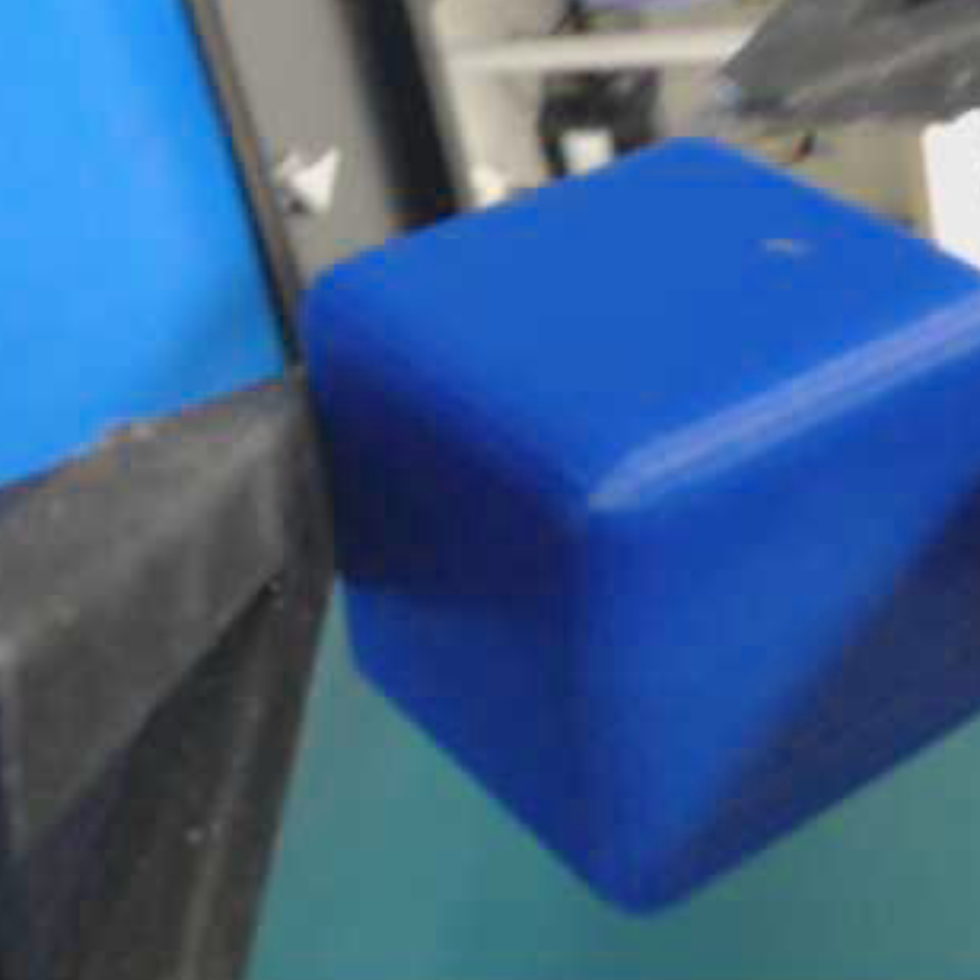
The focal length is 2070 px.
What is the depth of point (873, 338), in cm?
13.0
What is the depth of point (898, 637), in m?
0.139
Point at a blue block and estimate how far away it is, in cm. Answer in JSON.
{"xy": [672, 424], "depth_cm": 12.2}
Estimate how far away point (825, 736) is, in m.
0.139
